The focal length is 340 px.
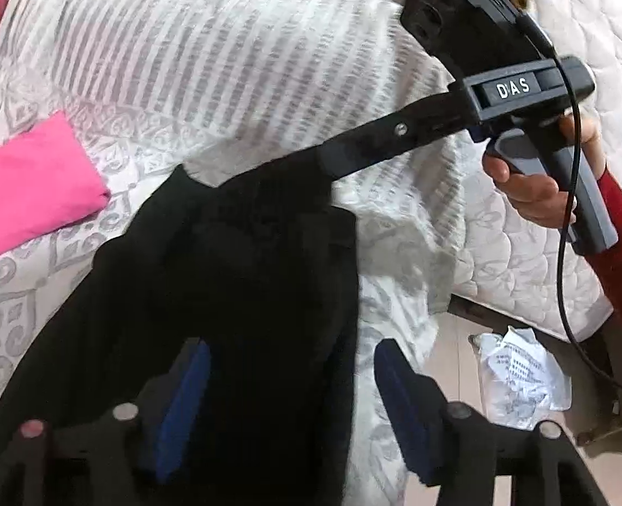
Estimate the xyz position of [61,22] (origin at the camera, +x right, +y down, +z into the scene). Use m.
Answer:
(-0.305, -0.296, 0.256)

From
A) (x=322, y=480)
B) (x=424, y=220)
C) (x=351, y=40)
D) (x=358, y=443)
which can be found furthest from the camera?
(x=424, y=220)

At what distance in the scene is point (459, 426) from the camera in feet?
0.236

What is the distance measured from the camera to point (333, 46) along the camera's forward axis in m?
0.301

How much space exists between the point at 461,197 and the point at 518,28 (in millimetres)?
241

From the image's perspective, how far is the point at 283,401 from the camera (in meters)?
0.172

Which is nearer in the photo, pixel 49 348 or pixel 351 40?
pixel 49 348

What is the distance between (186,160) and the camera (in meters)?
0.340

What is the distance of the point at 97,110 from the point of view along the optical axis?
12.40 inches

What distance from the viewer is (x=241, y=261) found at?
0.227 metres

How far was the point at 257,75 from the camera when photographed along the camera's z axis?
1.023 feet

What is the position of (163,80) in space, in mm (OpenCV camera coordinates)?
(-158, -190, 307)

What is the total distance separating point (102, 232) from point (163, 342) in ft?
0.488

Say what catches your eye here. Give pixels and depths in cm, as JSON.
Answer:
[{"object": "black pants", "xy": [217, 353], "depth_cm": 18.2}, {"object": "patterned bedspread", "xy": [5, 310], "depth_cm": 18.0}]

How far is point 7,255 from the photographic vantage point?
0.206m

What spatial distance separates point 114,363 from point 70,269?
11.8 centimetres

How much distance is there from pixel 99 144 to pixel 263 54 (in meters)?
0.216

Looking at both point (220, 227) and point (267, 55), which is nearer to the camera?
point (220, 227)
